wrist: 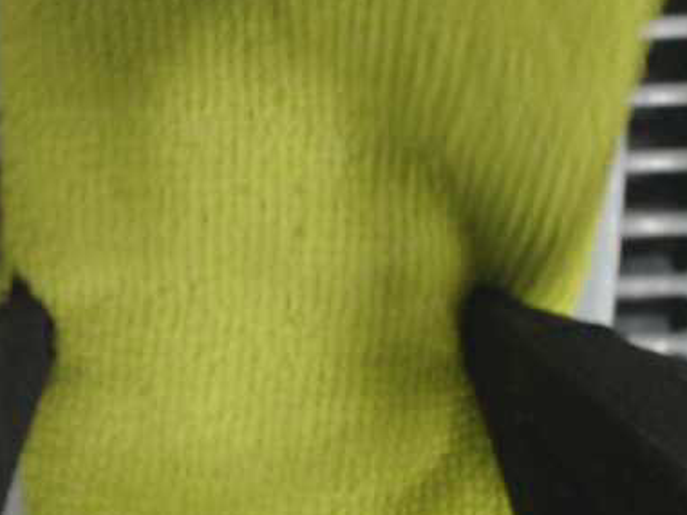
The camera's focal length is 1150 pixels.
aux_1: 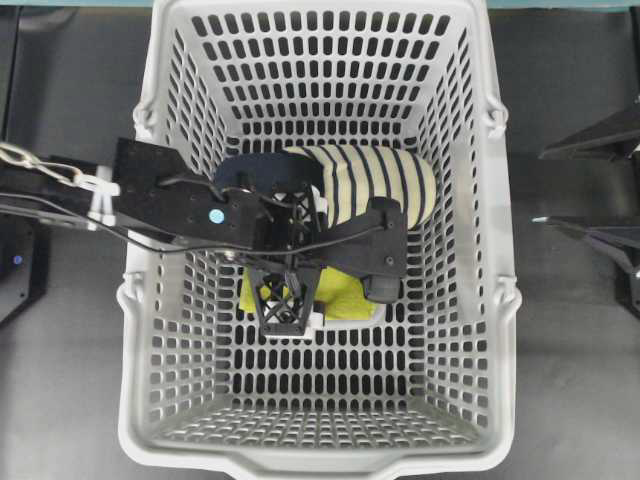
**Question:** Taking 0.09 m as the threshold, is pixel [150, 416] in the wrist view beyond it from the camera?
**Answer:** Yes

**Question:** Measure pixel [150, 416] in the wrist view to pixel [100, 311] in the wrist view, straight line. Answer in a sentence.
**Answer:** Pixel [150, 416] in the wrist view and pixel [100, 311] in the wrist view are 0.017 m apart.

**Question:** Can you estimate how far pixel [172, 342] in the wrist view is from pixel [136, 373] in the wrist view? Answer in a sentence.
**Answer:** Pixel [136, 373] in the wrist view and pixel [172, 342] in the wrist view sit about 0.007 m from each other.

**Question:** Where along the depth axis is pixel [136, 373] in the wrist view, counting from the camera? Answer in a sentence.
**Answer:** Measured from the camera, pixel [136, 373] in the wrist view is 0.160 m away.

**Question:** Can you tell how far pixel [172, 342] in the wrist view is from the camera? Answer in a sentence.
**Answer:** The z-distance from the camera to pixel [172, 342] in the wrist view is 0.160 m.

